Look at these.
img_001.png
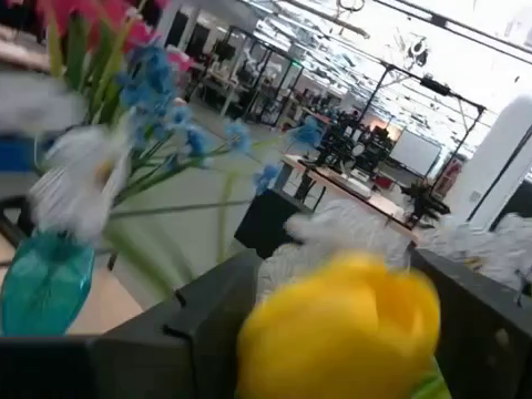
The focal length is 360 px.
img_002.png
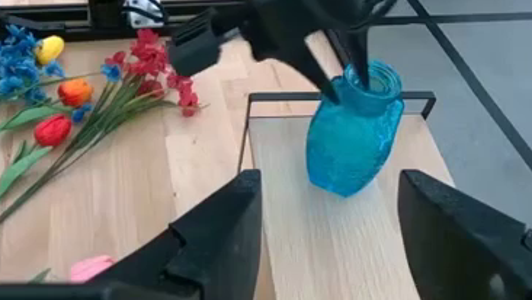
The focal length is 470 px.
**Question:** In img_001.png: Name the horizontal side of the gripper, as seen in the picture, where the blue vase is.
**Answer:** Left.

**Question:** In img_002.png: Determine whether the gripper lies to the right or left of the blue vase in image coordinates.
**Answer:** Left.

